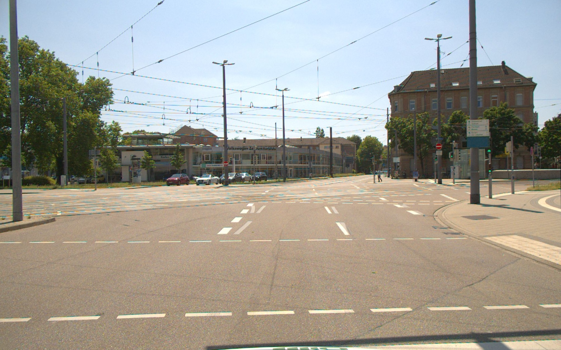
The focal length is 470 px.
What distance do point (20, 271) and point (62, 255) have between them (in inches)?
60.7

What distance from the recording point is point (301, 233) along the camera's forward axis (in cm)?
1248

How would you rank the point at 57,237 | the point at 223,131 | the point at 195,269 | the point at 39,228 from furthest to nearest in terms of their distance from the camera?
the point at 223,131 → the point at 39,228 → the point at 57,237 → the point at 195,269

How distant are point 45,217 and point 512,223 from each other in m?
15.4

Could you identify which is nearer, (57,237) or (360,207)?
(57,237)

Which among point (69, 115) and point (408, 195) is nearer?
point (408, 195)

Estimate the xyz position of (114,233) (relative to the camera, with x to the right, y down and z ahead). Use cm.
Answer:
(-444, 152, 1231)

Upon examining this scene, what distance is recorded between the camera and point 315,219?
1596 cm

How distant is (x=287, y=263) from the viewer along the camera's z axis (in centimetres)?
814

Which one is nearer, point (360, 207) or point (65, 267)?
point (65, 267)

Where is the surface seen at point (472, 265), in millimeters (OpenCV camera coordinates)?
(3262, 1551, 8239)

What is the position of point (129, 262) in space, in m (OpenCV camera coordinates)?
(-2.73, 1.52, 8.27)

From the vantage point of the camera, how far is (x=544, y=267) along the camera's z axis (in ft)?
26.0

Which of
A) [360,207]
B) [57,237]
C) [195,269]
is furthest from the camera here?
[360,207]

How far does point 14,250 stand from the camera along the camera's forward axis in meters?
9.59

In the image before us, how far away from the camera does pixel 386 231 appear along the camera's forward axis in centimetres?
1284

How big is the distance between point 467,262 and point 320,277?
3001mm

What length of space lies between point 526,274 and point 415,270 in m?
1.66

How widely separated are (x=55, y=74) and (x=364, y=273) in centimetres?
7265

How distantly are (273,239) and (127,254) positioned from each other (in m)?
3.46

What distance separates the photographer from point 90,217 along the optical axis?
16.6 meters

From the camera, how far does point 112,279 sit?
687 centimetres

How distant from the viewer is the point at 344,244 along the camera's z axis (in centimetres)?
1048
